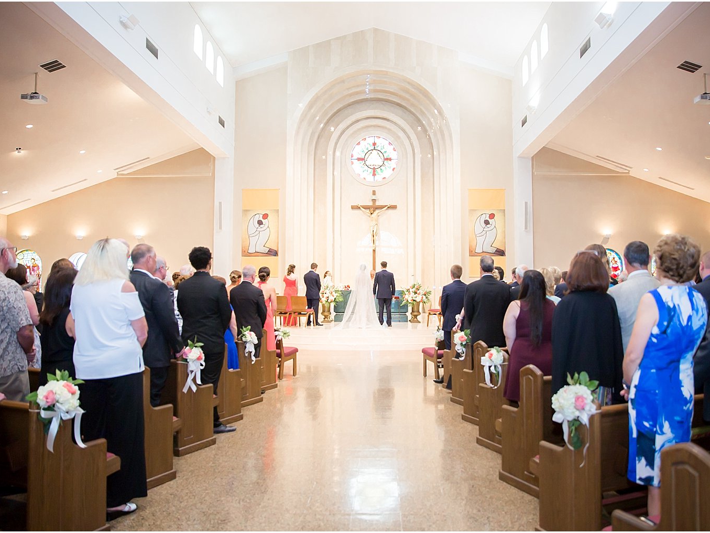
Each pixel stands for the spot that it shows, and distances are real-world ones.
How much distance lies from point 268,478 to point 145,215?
44.6 ft

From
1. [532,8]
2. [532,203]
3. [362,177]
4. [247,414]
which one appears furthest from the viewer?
[362,177]

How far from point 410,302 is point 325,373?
21.8 feet

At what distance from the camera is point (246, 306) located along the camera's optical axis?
647 centimetres

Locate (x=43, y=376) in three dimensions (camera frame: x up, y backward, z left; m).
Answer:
(-0.71, -3.53, 2.02)

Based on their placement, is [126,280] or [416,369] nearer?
[126,280]

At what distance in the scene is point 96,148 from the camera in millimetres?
13496

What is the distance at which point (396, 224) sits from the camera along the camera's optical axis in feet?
57.6

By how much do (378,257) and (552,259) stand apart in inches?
215

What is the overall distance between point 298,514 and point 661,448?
2.09 metres

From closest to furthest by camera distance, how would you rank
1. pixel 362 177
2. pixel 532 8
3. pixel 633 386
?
pixel 633 386 < pixel 532 8 < pixel 362 177

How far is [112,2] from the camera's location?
8.24m

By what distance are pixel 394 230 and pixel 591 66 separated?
9183mm

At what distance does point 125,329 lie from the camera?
10.6 ft

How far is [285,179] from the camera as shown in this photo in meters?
15.4

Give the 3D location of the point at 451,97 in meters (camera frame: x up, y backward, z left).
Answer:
(4.82, -15.12, -2.75)

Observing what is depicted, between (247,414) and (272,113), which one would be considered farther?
(272,113)

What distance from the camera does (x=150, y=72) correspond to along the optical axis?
980cm

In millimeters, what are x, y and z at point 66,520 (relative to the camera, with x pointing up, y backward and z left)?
(-1389, -2971, 1578)

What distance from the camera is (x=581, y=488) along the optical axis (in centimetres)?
276

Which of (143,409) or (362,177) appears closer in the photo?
(143,409)

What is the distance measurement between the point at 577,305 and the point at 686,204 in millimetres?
15004

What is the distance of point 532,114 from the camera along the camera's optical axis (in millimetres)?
12890
